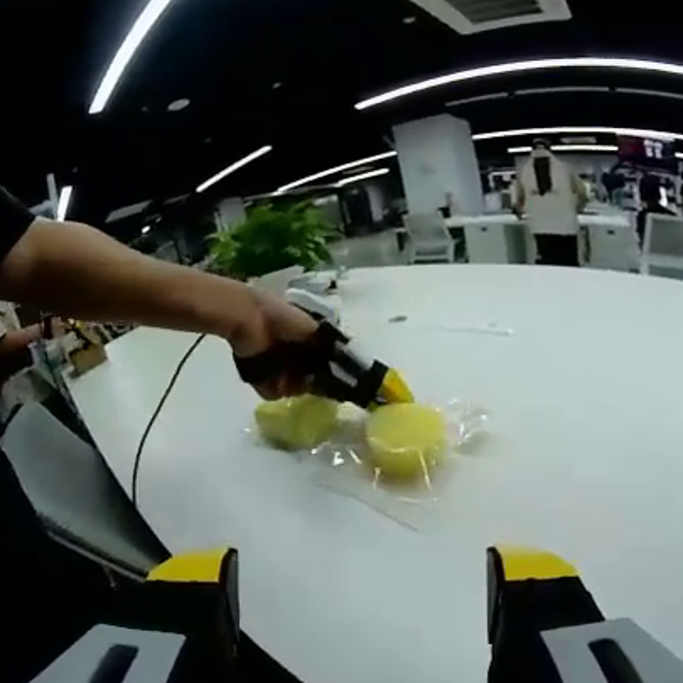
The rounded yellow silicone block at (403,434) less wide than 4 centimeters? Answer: no
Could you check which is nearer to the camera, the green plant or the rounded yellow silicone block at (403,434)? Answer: rounded yellow silicone block
